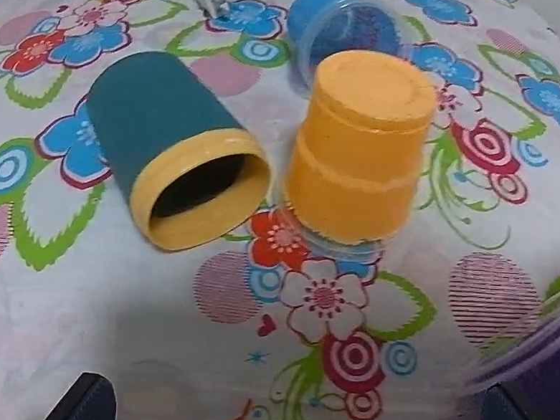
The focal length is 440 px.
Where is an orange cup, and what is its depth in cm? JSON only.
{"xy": [359, 146], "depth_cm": 17.2}
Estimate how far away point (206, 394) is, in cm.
17.6
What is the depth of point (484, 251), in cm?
23.2
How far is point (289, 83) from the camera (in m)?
0.298
